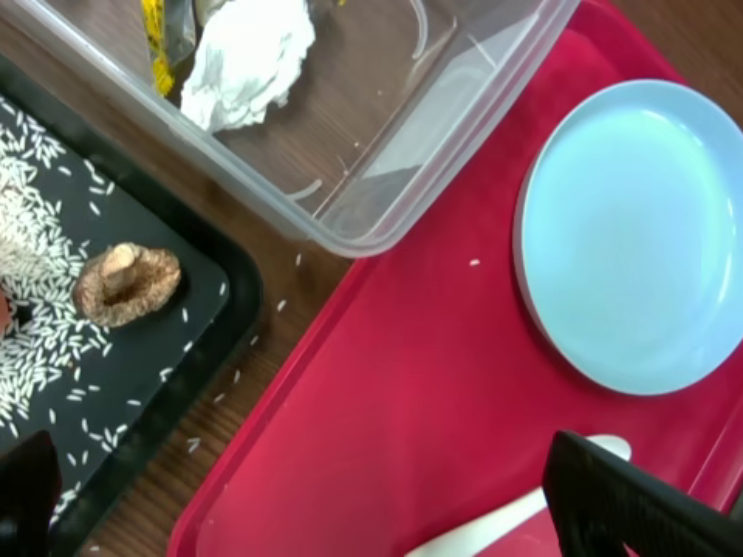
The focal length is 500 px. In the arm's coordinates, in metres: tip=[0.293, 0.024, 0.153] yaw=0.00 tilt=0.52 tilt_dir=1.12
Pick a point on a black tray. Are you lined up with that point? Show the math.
Black tray: at (223, 311)
Where the gripper would land: (225, 349)
Error right in the picture ≈ -0.001 m
Error up in the picture ≈ 0.018 m
Picture right, in the arm's axes = (cos(yaw), sin(yaw)) = (cos(0.00), sin(0.00)) = (1.000, 0.000)
Picture up, in the arm's axes = (-sin(yaw), cos(yaw)) = (0.000, 1.000)
Move = error right × picture right + error up × picture up = -0.001 × (1.000, 0.000) + 0.018 × (0.000, 1.000) = (-0.001, 0.018) m
Goal = tip + move = (0.293, 0.024) + (-0.001, 0.018) = (0.292, 0.042) m
Length of the move = √((-0.001)² + 0.018²) = 0.018 m
Lined up (within 0.02 m)? 0.018 < 0.02, so yes
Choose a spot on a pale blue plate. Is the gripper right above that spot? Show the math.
Pale blue plate: at (643, 242)
Where the gripper would land: (225, 349)
Error right in the picture ≈ 0.261 m
Error up in the picture ≈ 0.062 m
Picture right, in the arm's axes = (cos(yaw), sin(yaw)) = (cos(0.00), sin(0.00)) = (1.000, 0.000)
Picture up, in the arm's axes = (-sin(yaw), cos(yaw)) = (0.000, 1.000)
Move = error right × picture right + error up × picture up = 0.261 × (1.000, 0.000) + 0.062 × (0.000, 1.000) = (0.261, 0.062) m
Goal = tip + move = (0.293, 0.024) + (0.261, 0.062) = (0.554, 0.086) m
Length of the move = √(0.261² + 0.062²) = 0.268 m
Lined up (within 0.02 m)? 0.268 ≥ 0.02, so no
